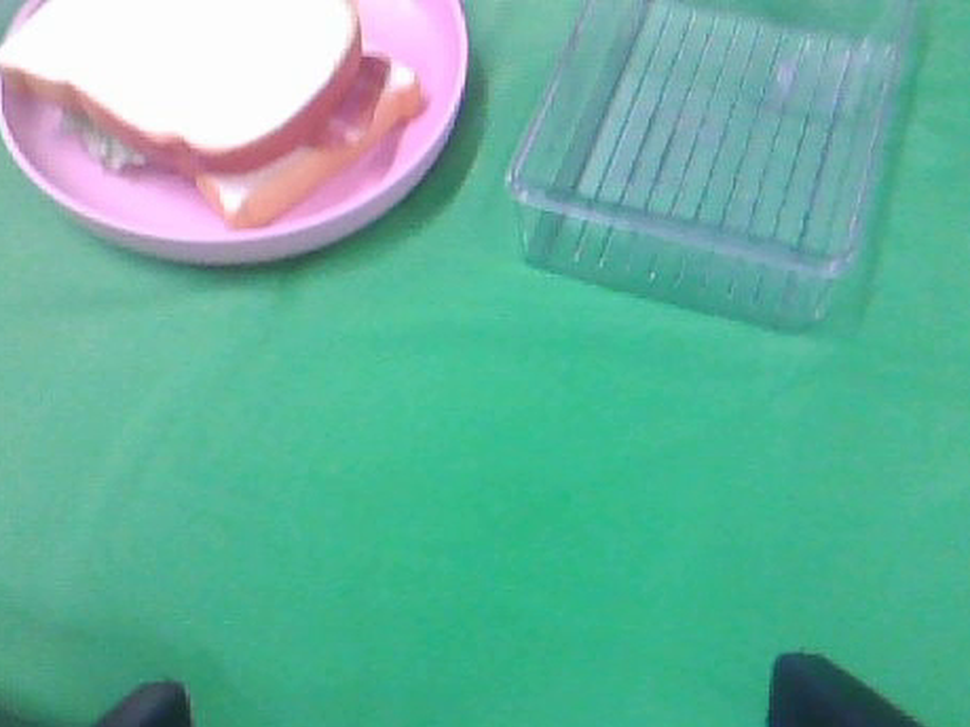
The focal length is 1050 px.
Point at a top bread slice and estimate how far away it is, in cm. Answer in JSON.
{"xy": [214, 85], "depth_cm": 45.0}
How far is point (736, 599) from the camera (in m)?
0.367
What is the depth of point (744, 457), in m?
0.394
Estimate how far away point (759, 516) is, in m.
0.382
